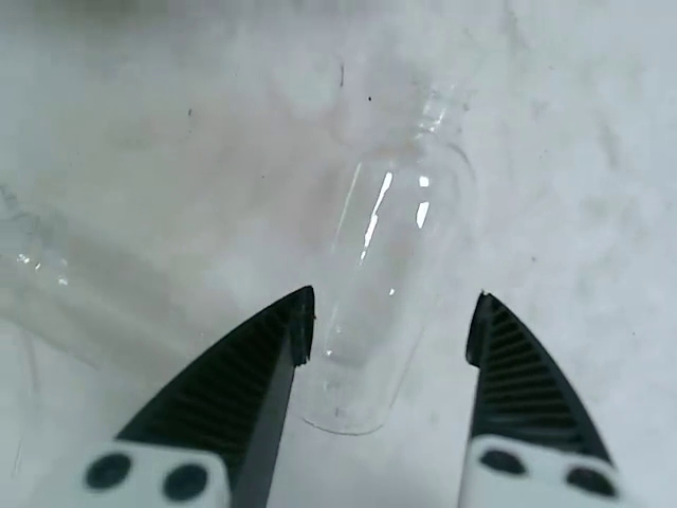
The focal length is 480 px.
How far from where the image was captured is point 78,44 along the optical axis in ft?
0.554

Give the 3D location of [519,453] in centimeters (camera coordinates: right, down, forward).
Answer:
(2.8, 3.2, 7.7)

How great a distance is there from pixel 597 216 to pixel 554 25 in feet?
0.211

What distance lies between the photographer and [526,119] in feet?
0.526

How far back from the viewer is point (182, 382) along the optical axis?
97 mm

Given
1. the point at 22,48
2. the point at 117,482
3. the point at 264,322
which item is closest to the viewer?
the point at 117,482

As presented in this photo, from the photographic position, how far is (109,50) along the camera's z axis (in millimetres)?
169

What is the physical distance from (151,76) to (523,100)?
0.128 metres

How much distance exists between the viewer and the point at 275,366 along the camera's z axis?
107mm

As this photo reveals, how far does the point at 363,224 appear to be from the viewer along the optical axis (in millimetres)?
176

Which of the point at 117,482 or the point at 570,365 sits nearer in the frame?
the point at 117,482

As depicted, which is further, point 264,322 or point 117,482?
point 264,322

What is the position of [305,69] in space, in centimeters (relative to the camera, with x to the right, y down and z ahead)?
(-1.4, -6.3, 16.4)

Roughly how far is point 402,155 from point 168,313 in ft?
0.364

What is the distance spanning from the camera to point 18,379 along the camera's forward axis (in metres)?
0.206

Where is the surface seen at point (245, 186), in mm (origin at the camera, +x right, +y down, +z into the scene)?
(-37, -25, 176)

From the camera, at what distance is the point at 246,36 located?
0.535 feet

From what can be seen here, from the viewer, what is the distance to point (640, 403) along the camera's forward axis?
18.3 cm

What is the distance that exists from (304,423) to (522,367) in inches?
4.79

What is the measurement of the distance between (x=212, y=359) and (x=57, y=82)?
13.2 centimetres

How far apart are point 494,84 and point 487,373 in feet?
0.334

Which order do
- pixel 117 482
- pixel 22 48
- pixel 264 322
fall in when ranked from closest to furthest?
pixel 117 482 → pixel 264 322 → pixel 22 48

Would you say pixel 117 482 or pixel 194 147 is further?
pixel 194 147
